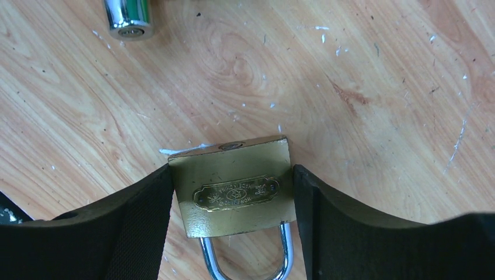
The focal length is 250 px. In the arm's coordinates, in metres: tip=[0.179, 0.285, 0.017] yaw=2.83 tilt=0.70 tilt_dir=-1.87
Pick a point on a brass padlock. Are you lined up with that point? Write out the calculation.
Brass padlock: pixel (236, 186)
Going straight down, the gripper lands at: (235, 171)
Gap right in the picture ≈ 0.001 m
Gap up in the picture ≈ -0.006 m
Picture right, in the arm's axes = (cos(yaw), sin(yaw)) = (cos(2.83), sin(2.83)) = (-0.952, 0.307)
Picture up, in the arm's axes = (-sin(yaw), cos(yaw)) = (-0.307, -0.952)
Move = gap right × picture right + gap up × picture up = 0.001 × (-0.952, 0.307) + (-0.006) × (-0.307, -0.952) = (0.001, 0.006) m
Goal = tip + move = (0.179, 0.285) + (0.001, 0.006) = (0.180, 0.291) m
Distance to move = √(0.001² + 0.006²) = 0.006 m
Lined up (within 0.02 m)? 0.006 < 0.02, so yes
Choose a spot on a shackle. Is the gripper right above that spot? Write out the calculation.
Shackle: pixel (208, 263)
Going straight down, the gripper lands at: (235, 171)
Gap right in the picture ≈ -0.017 m
Gap up in the picture ≈ -0.060 m
Picture right, in the arm's axes = (cos(yaw), sin(yaw)) = (cos(2.83), sin(2.83)) = (-0.952, 0.307)
Picture up, in the arm's axes = (-sin(yaw), cos(yaw)) = (-0.307, -0.952)
Move = gap right × picture right + gap up × picture up = -0.017 × (-0.952, 0.307) + (-0.060) × (-0.307, -0.952) = (0.035, 0.052) m
Goal = tip + move = (0.179, 0.285) + (0.035, 0.052) = (0.214, 0.337) m
Distance to move = √(0.035² + 0.052²) = 0.063 m
Lined up (within 0.02 m)? 0.063 ≥ 0.02, so no
